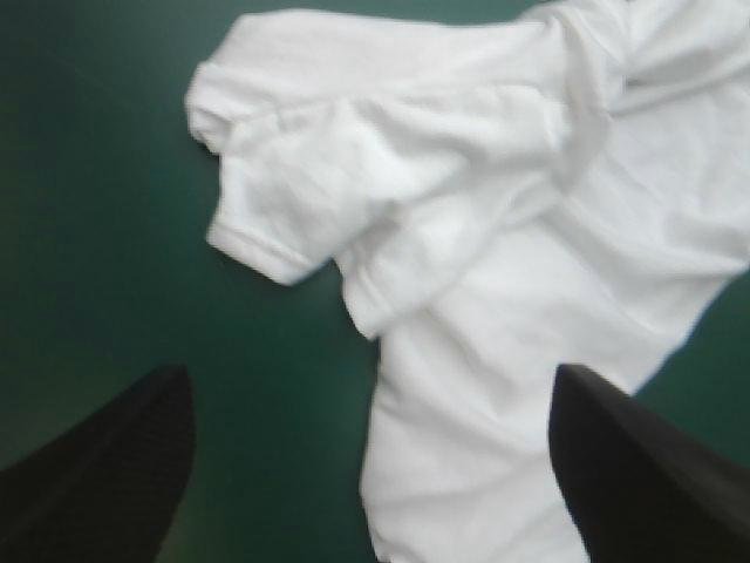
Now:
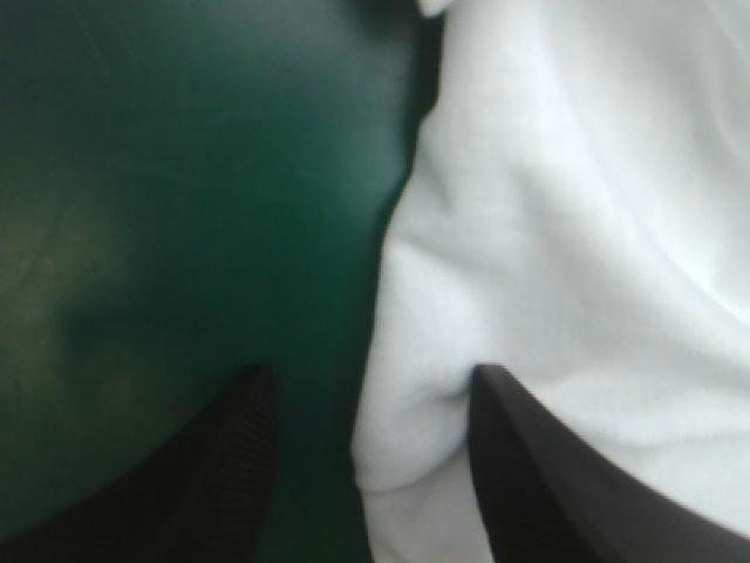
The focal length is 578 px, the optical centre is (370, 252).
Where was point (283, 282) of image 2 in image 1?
[337, 430]
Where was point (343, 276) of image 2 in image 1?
[359, 427]
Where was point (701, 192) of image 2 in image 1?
[488, 385]
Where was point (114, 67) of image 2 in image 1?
[281, 361]
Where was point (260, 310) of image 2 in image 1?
[329, 442]
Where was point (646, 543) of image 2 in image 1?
on the gripper
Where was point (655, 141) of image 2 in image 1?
[466, 368]
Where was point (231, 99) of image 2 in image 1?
[317, 367]
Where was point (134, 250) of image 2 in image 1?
[285, 422]
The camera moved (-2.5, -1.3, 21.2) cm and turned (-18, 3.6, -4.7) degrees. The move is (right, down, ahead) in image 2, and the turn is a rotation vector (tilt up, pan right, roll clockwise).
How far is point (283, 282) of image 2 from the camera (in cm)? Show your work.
Same point in image 1: (337, 430)
Lens distortion: small
Without the rotation = (337, 430) rotated by (18, -3.6, 4.7) degrees = (296, 239)
Shift in y = 239 - 282 = -43 px
Pixels from centre = 239 - 252 = -13 px
Depth = (focal length * move down - pixels from centre * move ahead) / shift = (578 * (-1.3) - (-13) * 21.2) / (-43) = (-751.4 - (-275.6)) / (-43) = -475.8 / (-43) = 11.1 cm
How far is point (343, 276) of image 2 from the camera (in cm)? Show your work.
Same point in image 1: (359, 427)
Lens distortion: small
Without the rotation = (359, 427) rotated by (18, -3.6, 4.7) degrees = (317, 238)
Shift in y = 238 - 276 = -38 px
Pixels from centre = 238 - 252 = -14 px
Depth = (focal length * move down - pixels from centre * move ahead) / shift = (578 * (-1.3) - (-14) * 21.2) / (-38) = (-751.4 - (-296.8)) / (-38) = -454.6 / (-38) = 12.0 cm
